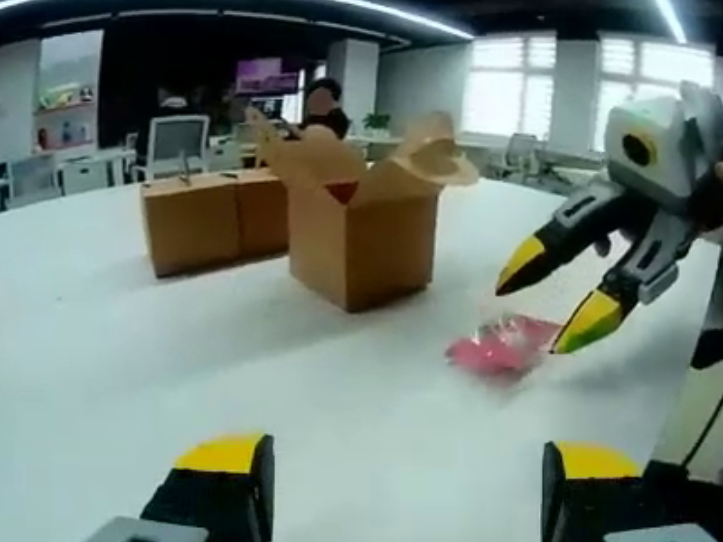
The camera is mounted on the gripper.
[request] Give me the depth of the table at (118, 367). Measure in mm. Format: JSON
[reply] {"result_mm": 208}
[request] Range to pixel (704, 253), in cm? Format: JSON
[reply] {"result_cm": 50.2}
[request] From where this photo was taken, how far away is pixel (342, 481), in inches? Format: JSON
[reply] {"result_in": 5.8}
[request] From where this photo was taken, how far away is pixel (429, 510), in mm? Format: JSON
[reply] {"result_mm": 133}
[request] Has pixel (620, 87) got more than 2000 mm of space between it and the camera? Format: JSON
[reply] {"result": true}
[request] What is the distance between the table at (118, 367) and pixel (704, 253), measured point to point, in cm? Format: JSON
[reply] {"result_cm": 85.7}
